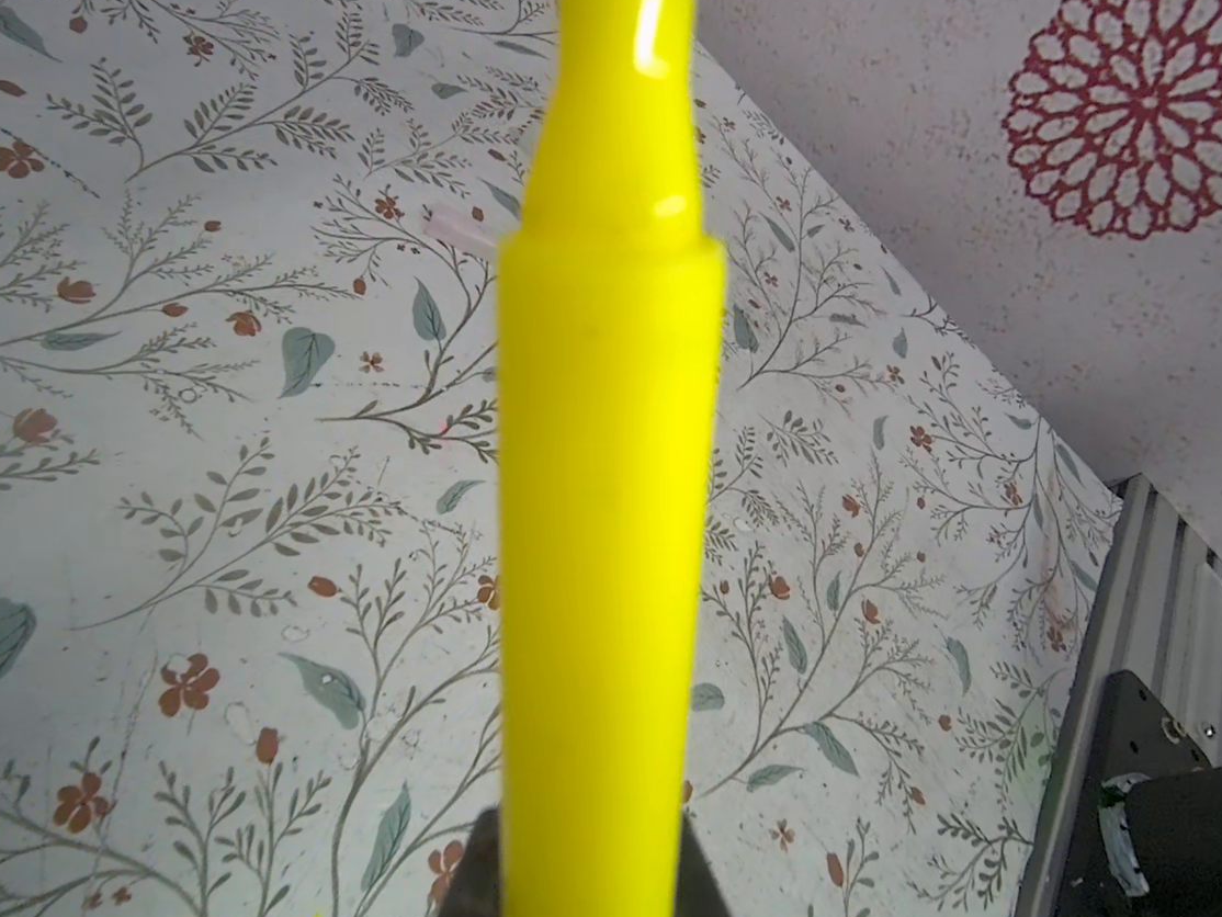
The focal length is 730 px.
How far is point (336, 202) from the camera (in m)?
0.342
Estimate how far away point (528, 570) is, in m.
0.053
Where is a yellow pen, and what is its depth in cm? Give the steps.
Location: (609, 279)
Edge pixels: (501, 431), (712, 433)
Apparent size = √((712 − 501)² + (433 − 431)²) = 211 px
Physical size ≈ 1.4 cm
Distance from the camera = focal length × physical size / apparent size = 730 × 1.4 / 211 = 4.8 cm
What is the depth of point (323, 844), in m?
0.218
